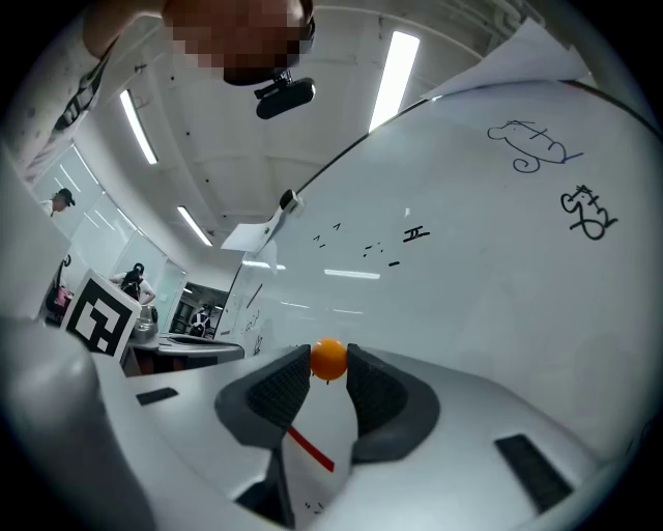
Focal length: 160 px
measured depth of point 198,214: 3.20 meters
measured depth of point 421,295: 0.10 meters
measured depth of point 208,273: 4.20 meters
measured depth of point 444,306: 0.09 meters
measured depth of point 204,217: 3.34 meters
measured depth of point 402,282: 0.12 meters
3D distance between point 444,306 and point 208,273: 5.66 meters
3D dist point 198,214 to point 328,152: 3.56 meters
